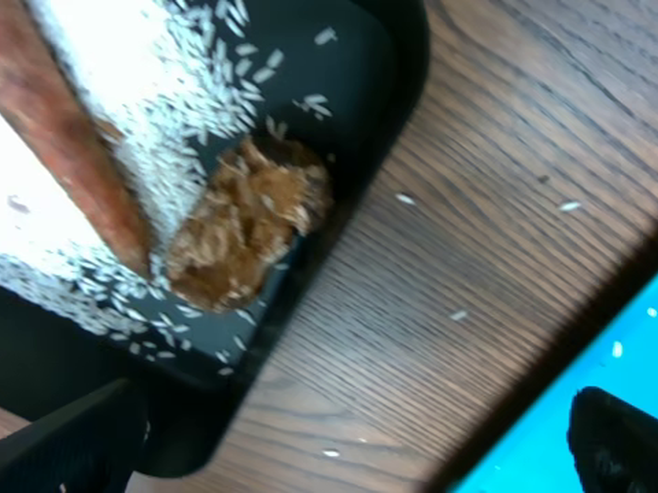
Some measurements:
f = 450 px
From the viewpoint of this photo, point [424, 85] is 14 cm away.
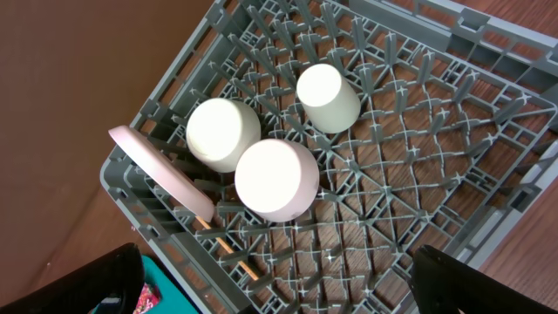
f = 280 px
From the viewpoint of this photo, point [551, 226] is 33 cm away.
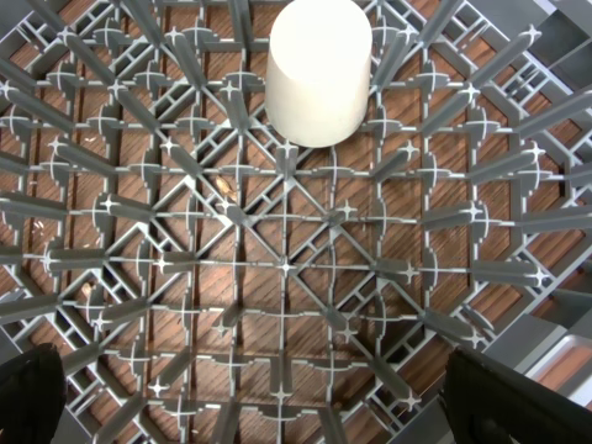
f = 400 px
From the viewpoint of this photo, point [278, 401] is 31 cm away.
